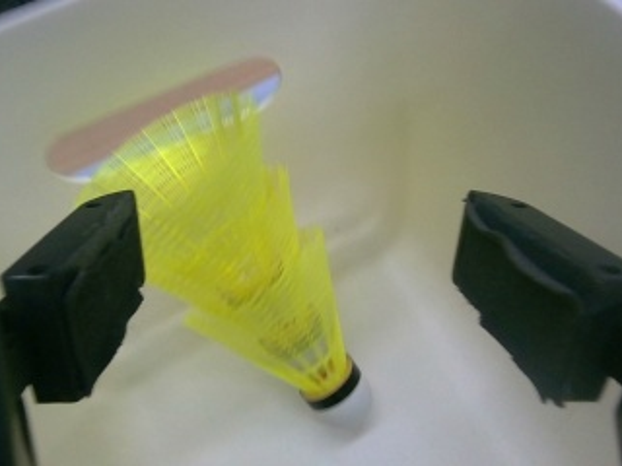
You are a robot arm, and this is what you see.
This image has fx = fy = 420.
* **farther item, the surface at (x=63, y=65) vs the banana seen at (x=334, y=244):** not in view
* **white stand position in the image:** no white stand visible
* **depth reading for the surface at (x=14, y=191) (cm):** 12.6
